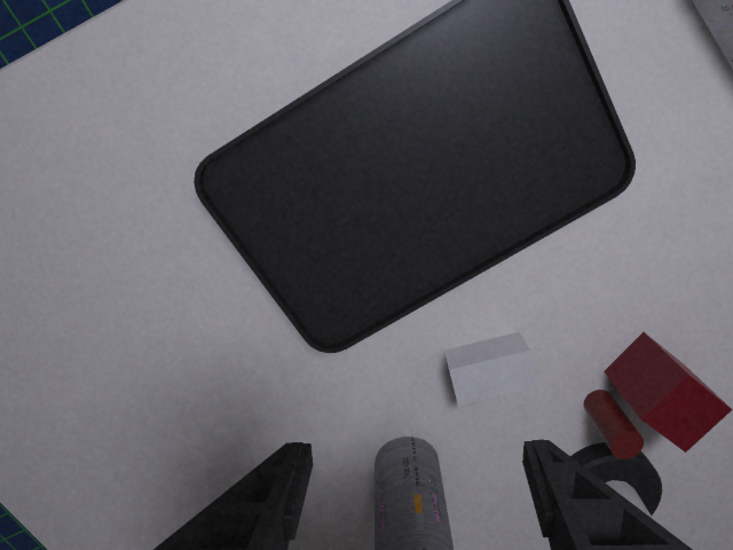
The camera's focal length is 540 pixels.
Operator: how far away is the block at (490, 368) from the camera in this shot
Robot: 0.387 m
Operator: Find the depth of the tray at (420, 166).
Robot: 0.366 m
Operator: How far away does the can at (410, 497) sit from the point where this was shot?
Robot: 0.375 m
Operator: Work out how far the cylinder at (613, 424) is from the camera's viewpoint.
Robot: 0.387 m
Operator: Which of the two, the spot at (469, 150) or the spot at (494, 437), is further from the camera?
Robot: the spot at (494, 437)
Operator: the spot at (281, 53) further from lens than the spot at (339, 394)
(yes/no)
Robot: no
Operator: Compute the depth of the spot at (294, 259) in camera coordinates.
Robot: 0.390 m
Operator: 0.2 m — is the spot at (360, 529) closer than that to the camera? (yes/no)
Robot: no
